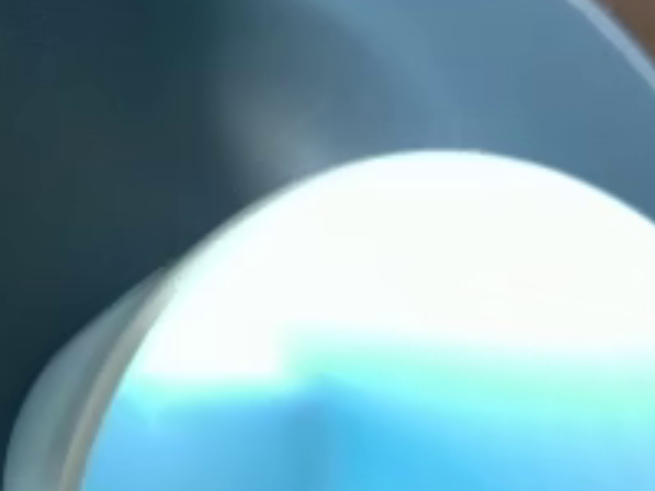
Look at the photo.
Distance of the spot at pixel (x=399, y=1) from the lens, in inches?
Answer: 6.4
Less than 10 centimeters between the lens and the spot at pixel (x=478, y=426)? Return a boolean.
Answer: False
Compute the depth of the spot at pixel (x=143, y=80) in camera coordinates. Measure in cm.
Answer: 17.1
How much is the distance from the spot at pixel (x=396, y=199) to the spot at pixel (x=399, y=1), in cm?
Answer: 6.2
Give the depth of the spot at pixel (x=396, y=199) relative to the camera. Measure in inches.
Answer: 4.3
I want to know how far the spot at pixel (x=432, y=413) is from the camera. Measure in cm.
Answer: 14.7
